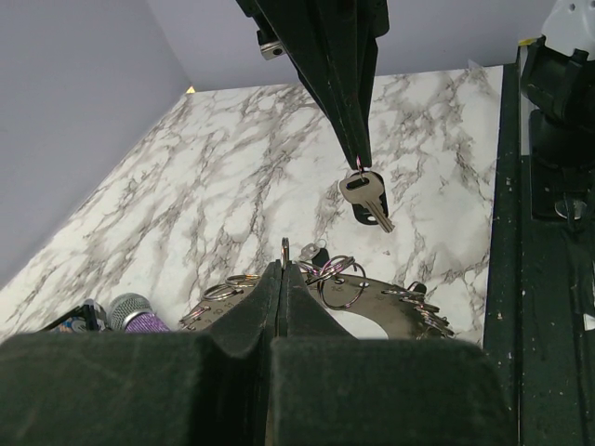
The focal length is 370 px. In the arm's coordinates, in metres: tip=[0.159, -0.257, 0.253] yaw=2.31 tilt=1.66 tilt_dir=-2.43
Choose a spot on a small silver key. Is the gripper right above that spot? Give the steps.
Small silver key: pixel (363, 190)
Going straight down, the gripper lands at: (375, 435)
Offset right in the picture: about 0.036 m (measured parallel to the ground, though from here the point appears left of the landing spot)
Offset up in the picture: about 0.075 m
Picture right, in the arm's axes = (cos(yaw), sin(yaw)) = (cos(2.31), sin(2.31)) = (-0.674, 0.739)
Picture up, in the arm's axes = (-sin(yaw), cos(yaw)) = (-0.739, -0.674)
Move = offset right * picture right + offset up * picture up = 0.036 * (-0.674, 0.739) + 0.075 * (-0.739, -0.674) = (-0.080, -0.024) m
Target = tip + move = (0.159, -0.257) + (-0.080, -0.024) = (0.079, -0.281) m
Length of the move = sqrt((-0.080)^2 + (-0.024)^2) = 0.084 m
Lined up (within 0.02 m)? 0.084 >= 0.02, so no
